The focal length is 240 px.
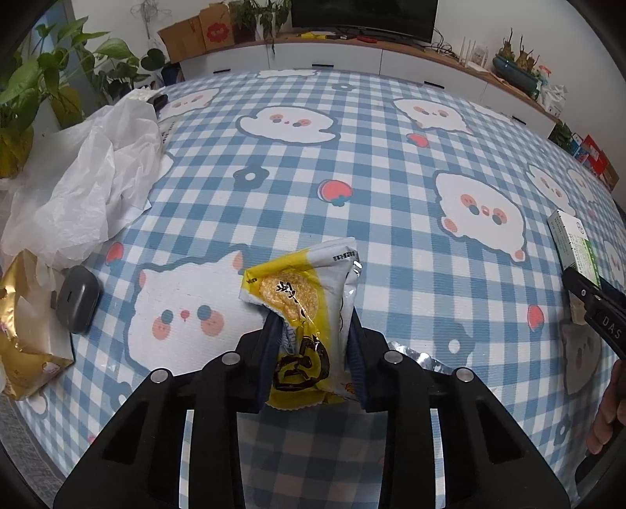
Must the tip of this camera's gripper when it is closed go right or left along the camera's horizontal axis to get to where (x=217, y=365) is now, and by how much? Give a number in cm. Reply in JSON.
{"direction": "left", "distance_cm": 3.1}

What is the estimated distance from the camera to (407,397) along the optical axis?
5.7 cm

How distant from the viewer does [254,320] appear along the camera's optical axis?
5.10 inches

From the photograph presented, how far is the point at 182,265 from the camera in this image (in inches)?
5.76

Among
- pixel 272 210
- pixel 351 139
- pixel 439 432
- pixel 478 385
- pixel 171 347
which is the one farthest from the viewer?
pixel 351 139

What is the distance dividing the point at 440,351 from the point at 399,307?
1.48 inches

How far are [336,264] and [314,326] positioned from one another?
29 millimetres

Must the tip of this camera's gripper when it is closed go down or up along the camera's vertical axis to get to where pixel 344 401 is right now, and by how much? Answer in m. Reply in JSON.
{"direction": "down", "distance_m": 0.040}

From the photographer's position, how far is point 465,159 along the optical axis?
19.2 cm

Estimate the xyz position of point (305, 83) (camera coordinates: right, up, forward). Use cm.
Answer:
(-0.7, 23.7, 26.6)

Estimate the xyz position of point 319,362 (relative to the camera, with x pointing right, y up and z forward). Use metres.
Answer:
(0.004, -0.046, 0.098)

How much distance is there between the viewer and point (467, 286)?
13.4 centimetres

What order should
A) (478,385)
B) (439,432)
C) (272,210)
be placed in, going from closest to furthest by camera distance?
(478,385) < (439,432) < (272,210)

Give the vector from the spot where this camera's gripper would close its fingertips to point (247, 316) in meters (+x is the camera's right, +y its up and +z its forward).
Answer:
(-0.035, 0.001, 0.000)

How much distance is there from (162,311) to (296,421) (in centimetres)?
10.5

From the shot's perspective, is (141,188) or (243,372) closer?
(243,372)

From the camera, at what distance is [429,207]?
0.16 meters

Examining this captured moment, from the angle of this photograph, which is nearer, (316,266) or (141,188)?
(316,266)

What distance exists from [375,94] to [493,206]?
199 mm

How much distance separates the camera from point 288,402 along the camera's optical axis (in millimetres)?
97

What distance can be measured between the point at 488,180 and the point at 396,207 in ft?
0.39

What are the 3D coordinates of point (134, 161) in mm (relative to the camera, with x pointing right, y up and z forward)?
(-164, 89, 167)

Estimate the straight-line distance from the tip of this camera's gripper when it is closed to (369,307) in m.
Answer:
0.03

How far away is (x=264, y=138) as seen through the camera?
0.20 meters

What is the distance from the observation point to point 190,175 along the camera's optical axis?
18.7 cm

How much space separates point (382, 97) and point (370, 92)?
0.058 ft

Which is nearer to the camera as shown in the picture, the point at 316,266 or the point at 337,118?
the point at 316,266
